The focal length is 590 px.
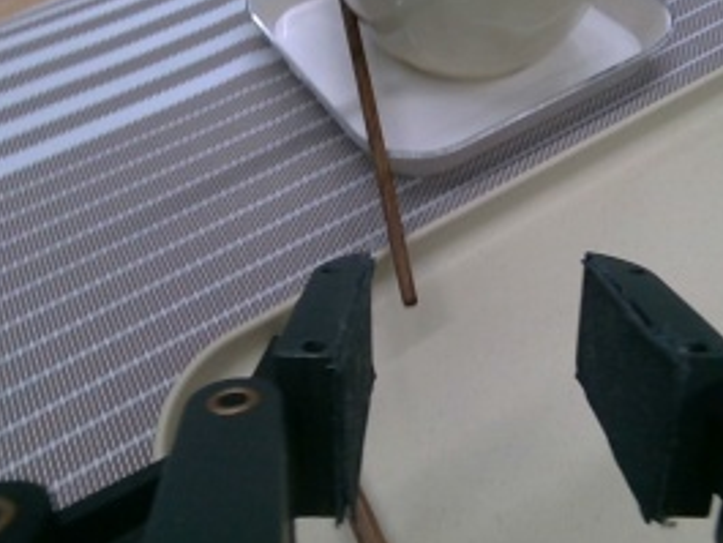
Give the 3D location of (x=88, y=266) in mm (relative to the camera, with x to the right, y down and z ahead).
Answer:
(-97, -2, 222)

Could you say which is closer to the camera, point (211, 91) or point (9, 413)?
point (9, 413)

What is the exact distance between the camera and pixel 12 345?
0.207 metres

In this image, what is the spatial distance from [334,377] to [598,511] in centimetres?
11.4

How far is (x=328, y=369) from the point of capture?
72mm

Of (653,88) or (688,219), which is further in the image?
(653,88)

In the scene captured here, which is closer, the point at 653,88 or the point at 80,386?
the point at 80,386

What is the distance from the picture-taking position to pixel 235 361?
18.4 centimetres

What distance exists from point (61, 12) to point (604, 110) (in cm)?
28.2

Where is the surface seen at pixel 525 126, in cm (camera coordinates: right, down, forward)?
(6.4, -5.6, 22.4)

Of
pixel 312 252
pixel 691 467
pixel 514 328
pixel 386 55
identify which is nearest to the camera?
pixel 691 467

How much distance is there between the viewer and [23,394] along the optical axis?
196 mm

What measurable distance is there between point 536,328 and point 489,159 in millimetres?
76

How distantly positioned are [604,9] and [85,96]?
0.239 m

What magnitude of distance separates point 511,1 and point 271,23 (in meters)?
0.134

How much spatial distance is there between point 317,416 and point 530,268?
0.137 metres

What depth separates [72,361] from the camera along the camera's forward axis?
0.200 metres

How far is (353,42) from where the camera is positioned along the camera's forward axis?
0.242 m

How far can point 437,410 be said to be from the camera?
17.1 centimetres

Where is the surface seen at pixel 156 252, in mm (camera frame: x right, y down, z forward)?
(-73, -7, 221)

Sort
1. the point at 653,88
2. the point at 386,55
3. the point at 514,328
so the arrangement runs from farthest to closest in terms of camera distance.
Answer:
1. the point at 386,55
2. the point at 653,88
3. the point at 514,328

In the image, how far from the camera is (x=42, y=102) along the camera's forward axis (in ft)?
0.919

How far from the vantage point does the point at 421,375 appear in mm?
178
